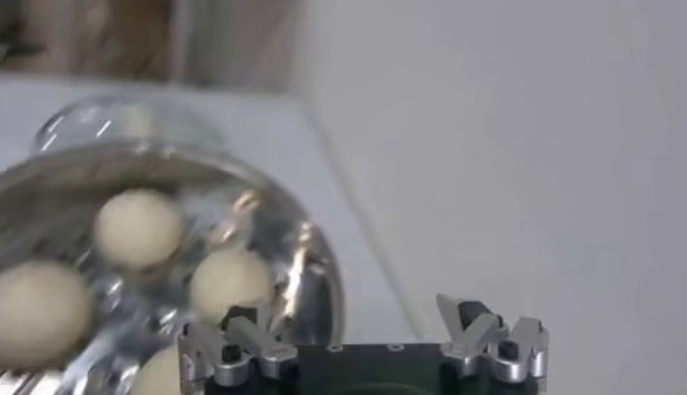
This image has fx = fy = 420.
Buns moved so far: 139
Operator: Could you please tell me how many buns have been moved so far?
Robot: 139 buns
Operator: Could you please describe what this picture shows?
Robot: A blurry view past a gripper shows several round, pale, dough-like balls in a shiny metal container on a white surface, with a clear, glass-like object behind it.
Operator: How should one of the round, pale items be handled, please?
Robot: Please grip it gently, as it looks soft and could be squashed.
Operator: From the camera, how far is point (612, 187)?
Robot: 38.0 cm
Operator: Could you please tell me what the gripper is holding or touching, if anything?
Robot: The gripper doesn't appear to be holding anything.
Operator: need distance the point near (309, 273) to the baozi near (139, 224)
Robot: 15.6 cm
Operator: please estimate depth for the baozi near (139, 224)
Robot: 36.6 cm
Operator: Distance of the point near (309, 273) from the lens?
Robot: 38.1 cm
